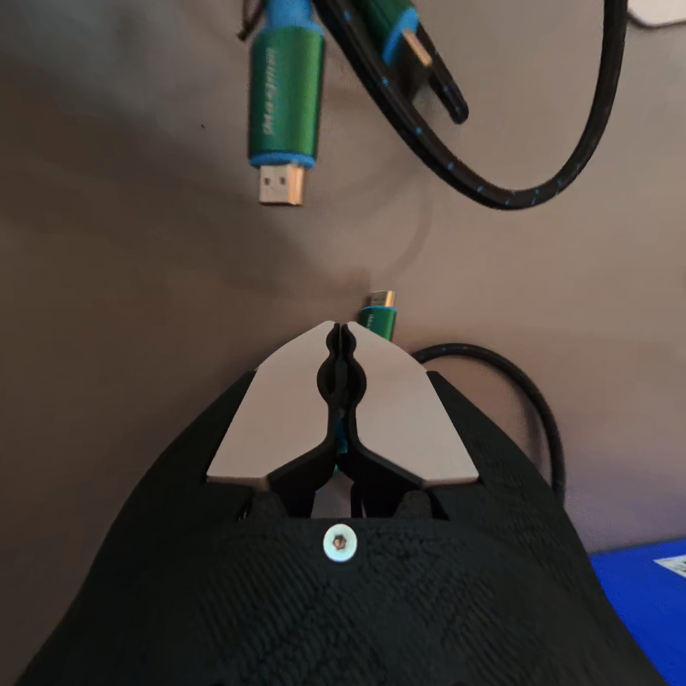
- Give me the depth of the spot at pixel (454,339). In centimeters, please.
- 16.7 centimeters
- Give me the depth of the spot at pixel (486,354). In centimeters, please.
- 16.6 centimeters
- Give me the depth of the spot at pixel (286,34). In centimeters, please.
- 6.3 centimeters
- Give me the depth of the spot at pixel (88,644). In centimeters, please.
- 4.0 centimeters
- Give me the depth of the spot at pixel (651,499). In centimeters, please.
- 19.6 centimeters
